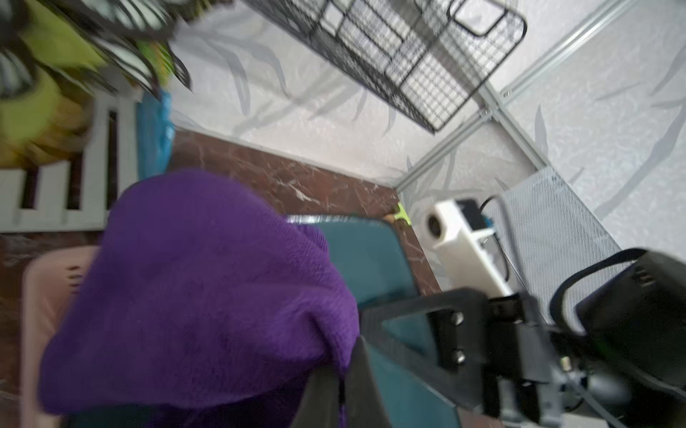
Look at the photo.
distance camera pixel (x=508, y=124)
Measure in mm. Leave out the unit.
Answer: 673
distance camera the plate at (x=364, y=255)
Measure in mm. Leave out the unit.
Answer: 169
distance camera pixel (x=397, y=325)
Measure in mm. Leave out the unit.
Answer: 163
distance camera pixel (x=137, y=68)
Measure in mm. Leave out the unit.
Answer: 171
distance camera pixel (x=305, y=143)
Measure in mm. Leave out the unit.
Answer: 608
distance camera pixel (x=288, y=157)
Measure in mm. Leave out the unit.
Answer: 579
